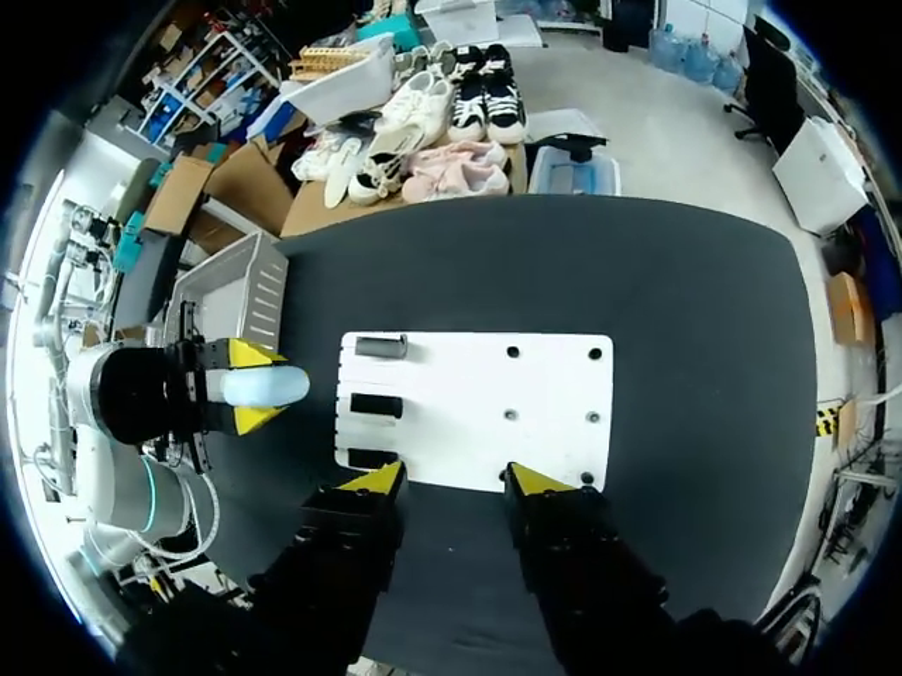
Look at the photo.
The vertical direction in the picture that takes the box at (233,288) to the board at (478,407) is down.
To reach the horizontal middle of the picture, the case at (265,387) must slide right.
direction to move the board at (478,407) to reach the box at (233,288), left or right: left
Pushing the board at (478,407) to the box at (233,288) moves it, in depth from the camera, farther
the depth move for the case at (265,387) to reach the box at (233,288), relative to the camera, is farther
